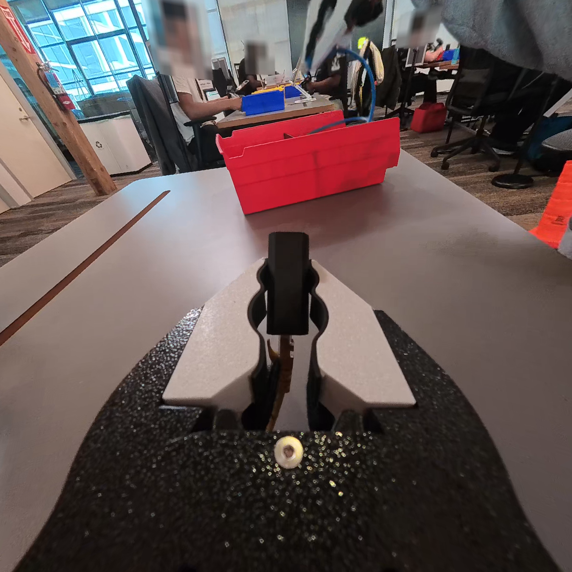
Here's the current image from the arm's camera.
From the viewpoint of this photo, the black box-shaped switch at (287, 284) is 11.7 centimeters away.
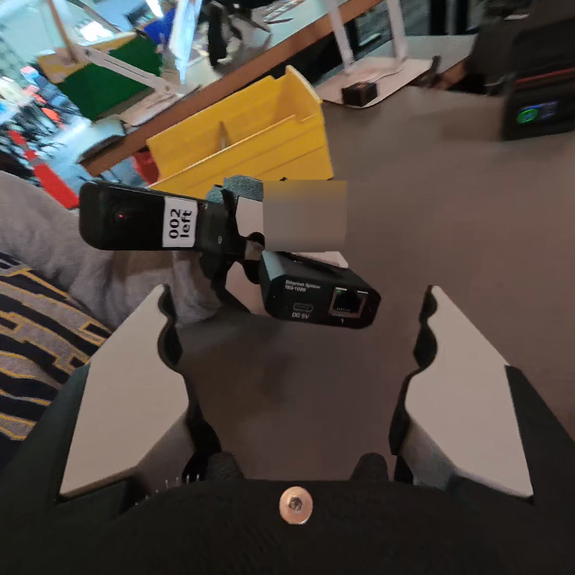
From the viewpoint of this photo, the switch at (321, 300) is 12.9 centimeters away.
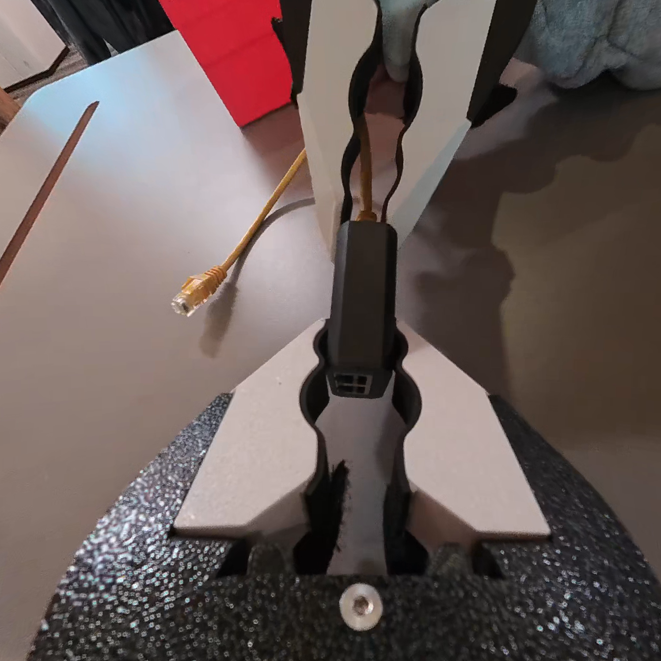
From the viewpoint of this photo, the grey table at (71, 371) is 24.5 centimeters away.
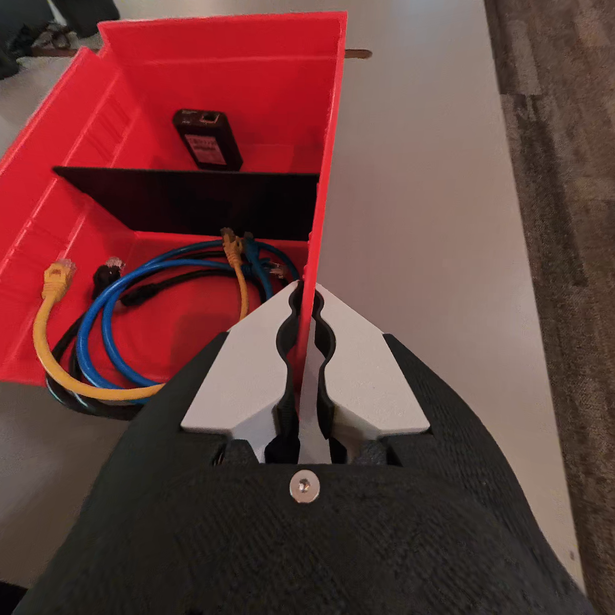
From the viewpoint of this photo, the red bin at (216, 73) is 23.0 centimeters away.
